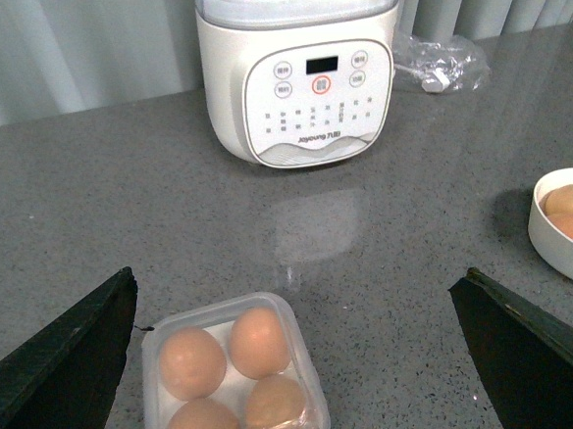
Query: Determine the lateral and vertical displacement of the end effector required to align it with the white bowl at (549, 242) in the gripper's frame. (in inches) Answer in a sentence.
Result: The in-plane displacement from the gripper axis to the white bowl at (549, 242) amounts to 9.3 in to the right and 4.9 in down.
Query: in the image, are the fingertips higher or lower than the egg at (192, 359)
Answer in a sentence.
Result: In the image, the fingertips appear higher than the egg at (192, 359).
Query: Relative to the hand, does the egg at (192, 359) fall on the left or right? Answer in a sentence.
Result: Horizontally, the egg at (192, 359) is offset from the gripper to the left.
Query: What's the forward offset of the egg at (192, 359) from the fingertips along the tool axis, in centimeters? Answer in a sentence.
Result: The approach depth from the fingertips to the egg at (192, 359) is about 7.6 cm.
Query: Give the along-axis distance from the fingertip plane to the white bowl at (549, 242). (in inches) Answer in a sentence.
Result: The remaining forward travel before the fingers are even with the white bowl at (549, 242) is 7.3 in.
